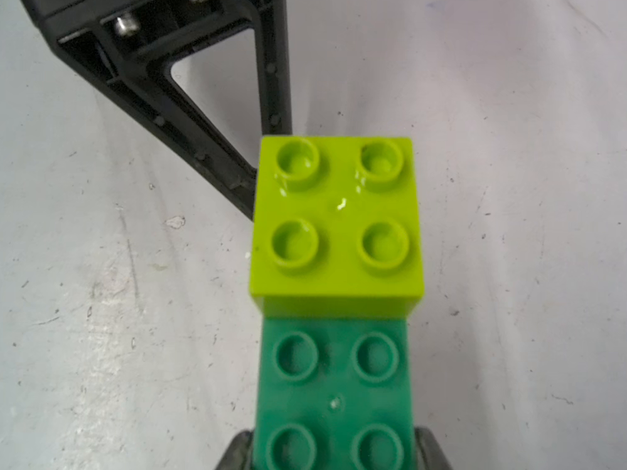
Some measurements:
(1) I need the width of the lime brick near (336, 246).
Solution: 0.03 metres
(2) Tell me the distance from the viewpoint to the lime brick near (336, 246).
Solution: 0.08 metres
